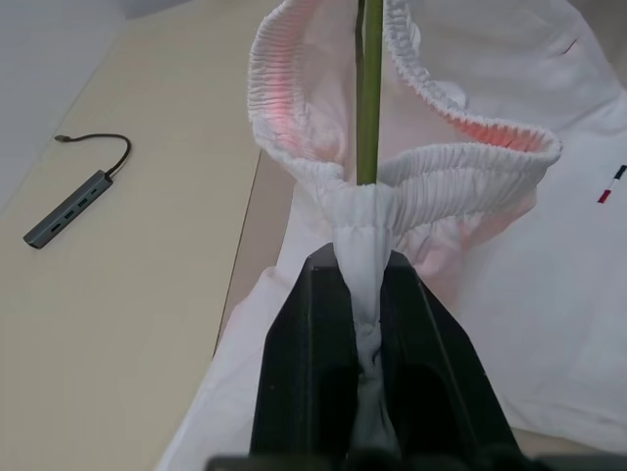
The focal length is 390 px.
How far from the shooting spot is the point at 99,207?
1.436ft

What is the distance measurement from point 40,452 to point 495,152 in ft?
1.189

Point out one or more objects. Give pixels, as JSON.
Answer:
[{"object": "cable", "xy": [73, 201]}]

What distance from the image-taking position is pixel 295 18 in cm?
12.2

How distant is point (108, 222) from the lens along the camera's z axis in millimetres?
417

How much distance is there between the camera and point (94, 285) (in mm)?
368

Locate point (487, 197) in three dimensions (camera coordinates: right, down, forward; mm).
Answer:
(42, -10, 92)

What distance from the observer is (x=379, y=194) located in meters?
0.072

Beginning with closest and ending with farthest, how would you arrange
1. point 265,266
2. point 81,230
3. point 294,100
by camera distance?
point 294,100, point 265,266, point 81,230

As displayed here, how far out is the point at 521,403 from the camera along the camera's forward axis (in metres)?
0.201

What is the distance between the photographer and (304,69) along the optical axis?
131 mm

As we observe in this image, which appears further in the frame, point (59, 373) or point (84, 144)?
point (84, 144)

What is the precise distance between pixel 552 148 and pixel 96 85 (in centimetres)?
71.6

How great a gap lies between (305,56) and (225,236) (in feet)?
0.768

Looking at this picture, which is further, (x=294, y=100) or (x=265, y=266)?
(x=265, y=266)

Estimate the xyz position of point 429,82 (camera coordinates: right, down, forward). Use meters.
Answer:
(0.034, -0.045, 0.111)

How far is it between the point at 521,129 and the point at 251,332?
218 millimetres

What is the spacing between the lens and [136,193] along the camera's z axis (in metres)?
0.428
